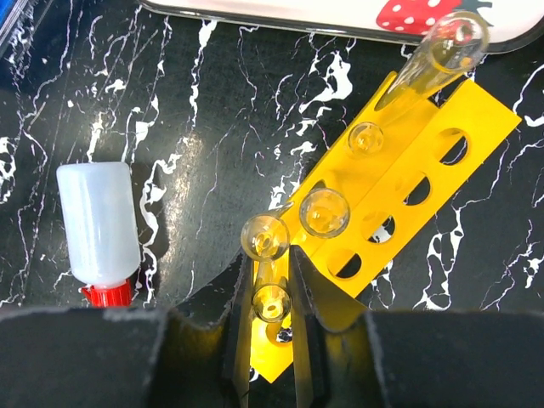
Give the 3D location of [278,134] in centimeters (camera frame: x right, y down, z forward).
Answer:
(0.3, -6.5, 29.9)

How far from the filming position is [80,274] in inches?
11.51

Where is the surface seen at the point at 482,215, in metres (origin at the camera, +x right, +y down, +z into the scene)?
(0.176, 0.007, 0.280)

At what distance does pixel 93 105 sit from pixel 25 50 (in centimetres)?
8.9

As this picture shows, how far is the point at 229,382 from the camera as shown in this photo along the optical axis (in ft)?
0.20

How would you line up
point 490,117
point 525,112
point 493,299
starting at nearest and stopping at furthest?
1. point 490,117
2. point 525,112
3. point 493,299

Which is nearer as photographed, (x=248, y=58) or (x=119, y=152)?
(x=248, y=58)

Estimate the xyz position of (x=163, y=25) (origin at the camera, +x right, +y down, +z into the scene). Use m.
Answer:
(-0.102, -0.167, 0.302)

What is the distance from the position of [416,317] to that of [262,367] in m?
0.22

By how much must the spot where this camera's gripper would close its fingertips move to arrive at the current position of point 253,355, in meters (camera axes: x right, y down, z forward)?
(-0.013, 0.083, 0.080)

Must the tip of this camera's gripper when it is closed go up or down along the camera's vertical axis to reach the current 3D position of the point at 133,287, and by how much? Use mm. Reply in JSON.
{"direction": "down", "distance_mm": 64}

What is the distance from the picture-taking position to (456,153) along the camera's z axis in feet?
0.89

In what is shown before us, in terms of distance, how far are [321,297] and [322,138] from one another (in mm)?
226

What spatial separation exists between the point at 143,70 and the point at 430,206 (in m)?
0.28

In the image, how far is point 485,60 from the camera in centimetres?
26.5

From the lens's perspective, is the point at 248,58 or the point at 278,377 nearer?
the point at 248,58

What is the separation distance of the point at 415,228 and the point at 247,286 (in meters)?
0.14

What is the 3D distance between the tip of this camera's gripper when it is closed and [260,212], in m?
0.16

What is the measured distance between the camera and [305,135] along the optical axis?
0.968 ft

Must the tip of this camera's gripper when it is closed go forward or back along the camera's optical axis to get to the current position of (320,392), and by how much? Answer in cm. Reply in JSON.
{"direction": "back", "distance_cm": 9.2}

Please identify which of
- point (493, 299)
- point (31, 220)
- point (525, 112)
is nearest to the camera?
point (525, 112)

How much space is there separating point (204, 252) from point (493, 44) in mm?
299

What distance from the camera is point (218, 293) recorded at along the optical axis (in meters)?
0.09

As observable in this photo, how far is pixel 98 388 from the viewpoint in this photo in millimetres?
30

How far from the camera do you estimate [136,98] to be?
315 millimetres

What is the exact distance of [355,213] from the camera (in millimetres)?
208
